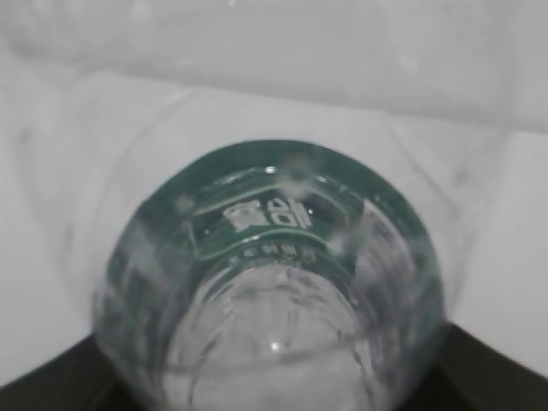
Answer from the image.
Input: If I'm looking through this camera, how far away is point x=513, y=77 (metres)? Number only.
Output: 0.347
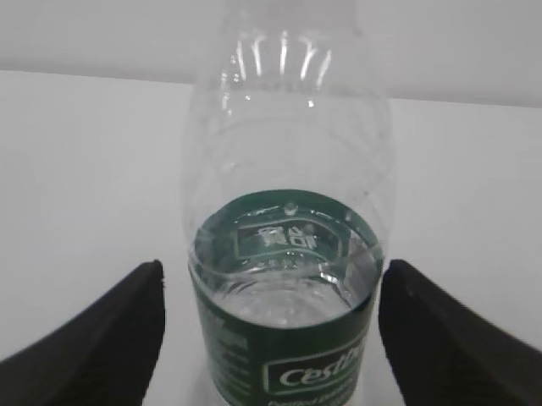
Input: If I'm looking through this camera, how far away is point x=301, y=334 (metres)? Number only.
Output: 0.109
